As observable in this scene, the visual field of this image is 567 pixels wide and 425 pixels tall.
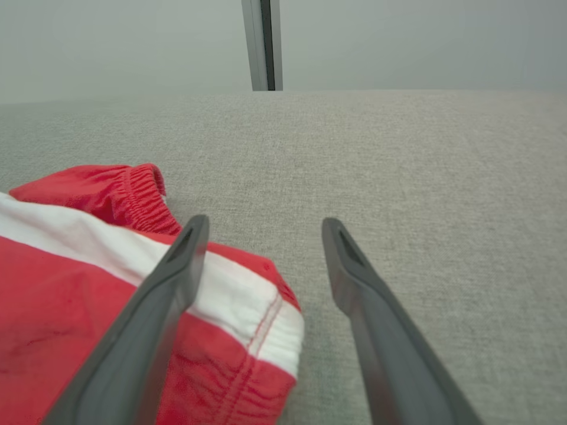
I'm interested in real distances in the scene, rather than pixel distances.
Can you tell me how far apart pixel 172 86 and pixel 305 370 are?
0.70 m

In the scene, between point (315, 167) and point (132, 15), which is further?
point (132, 15)

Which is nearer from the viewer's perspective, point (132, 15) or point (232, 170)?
point (232, 170)

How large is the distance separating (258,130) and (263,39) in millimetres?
437

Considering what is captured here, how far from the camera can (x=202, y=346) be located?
0.270 ft

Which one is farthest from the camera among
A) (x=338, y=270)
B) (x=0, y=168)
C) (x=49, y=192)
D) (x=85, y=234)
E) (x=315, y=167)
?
(x=0, y=168)

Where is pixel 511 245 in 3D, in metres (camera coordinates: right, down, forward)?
(0.122, 0.018, 0.158)

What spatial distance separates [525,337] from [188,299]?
13.9 cm

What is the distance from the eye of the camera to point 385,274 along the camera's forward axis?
14.8 centimetres

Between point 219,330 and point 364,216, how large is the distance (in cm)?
11.8

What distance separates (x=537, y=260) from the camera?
151 mm

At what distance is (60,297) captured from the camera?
106mm

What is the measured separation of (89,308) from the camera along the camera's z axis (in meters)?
0.10

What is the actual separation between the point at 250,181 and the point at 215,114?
0.449 feet

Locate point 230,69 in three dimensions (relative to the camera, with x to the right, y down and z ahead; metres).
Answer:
(-0.117, -0.315, 0.630)

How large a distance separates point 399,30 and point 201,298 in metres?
0.65

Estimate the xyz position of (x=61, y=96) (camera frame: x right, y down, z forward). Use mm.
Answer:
(-577, -302, 708)

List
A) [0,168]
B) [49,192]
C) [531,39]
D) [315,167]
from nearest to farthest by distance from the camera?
1. [49,192]
2. [315,167]
3. [0,168]
4. [531,39]

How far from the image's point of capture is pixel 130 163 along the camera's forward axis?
0.23 m

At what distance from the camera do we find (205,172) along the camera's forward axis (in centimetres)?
21.9

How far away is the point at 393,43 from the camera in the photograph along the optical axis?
569mm

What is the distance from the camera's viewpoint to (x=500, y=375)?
0.12m

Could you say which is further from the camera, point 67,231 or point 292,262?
point 292,262
